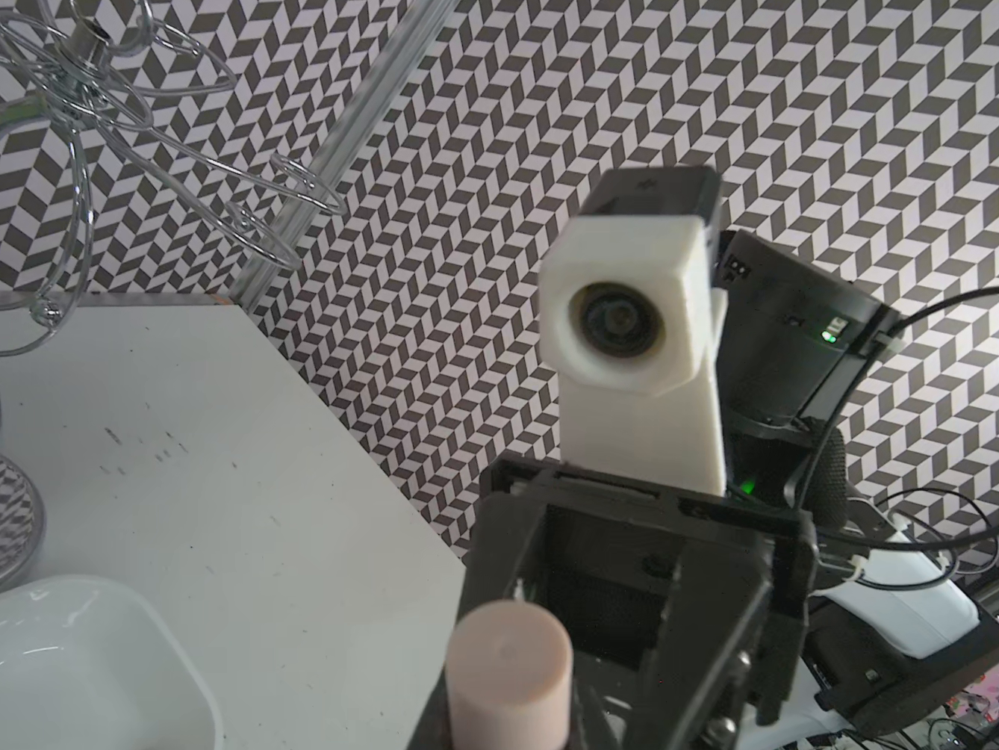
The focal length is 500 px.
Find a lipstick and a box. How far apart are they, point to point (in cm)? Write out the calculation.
Lipstick: at (508, 692), depth: about 7.1 cm
Box: at (160, 677), depth: about 35.9 cm
Gap across the image: about 27.7 cm
Depth gap = 35.9 - 7.1 = 28.8 cm
Distance = sqrt(gap across the image^2 + depth gap^2) = sqrt(27.7^2 + 28.8^2) = 40.0 cm
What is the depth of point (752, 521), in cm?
14.2
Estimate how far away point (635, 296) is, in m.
0.114
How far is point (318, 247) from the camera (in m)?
0.769
